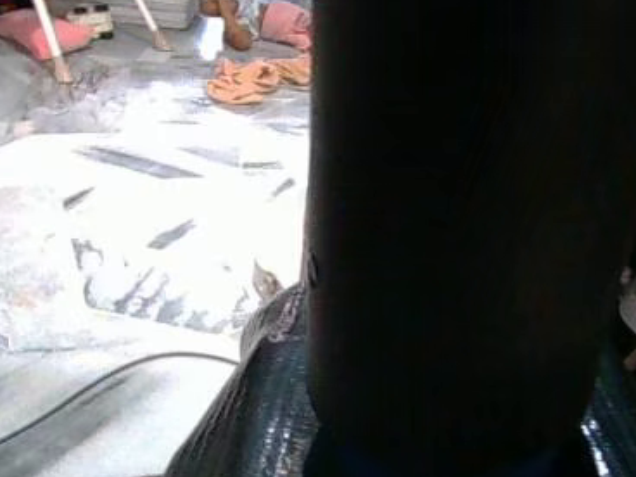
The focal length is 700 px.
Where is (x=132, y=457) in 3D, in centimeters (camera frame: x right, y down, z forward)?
(-28.5, 33.7, 107.9)

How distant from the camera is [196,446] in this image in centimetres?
6.1

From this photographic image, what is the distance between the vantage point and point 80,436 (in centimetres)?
110.8

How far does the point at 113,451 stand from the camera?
1086 millimetres

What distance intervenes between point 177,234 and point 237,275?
0.211 meters

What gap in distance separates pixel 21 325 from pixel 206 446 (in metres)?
1.374

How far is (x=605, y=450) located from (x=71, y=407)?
1208 mm

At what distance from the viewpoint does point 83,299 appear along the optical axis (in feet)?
4.577

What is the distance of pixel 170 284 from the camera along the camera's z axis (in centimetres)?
146.0

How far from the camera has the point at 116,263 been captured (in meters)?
1.504

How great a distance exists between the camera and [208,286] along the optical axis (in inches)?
57.65

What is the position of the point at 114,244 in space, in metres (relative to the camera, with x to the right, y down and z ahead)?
(-0.445, 0.014, 1.566)

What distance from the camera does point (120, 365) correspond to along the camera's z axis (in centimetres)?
124.9

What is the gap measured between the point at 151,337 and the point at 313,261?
130.6 centimetres

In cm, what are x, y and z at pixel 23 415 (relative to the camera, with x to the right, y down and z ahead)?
(-47.2, 28.5, 113.4)

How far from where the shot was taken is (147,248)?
1.564 m
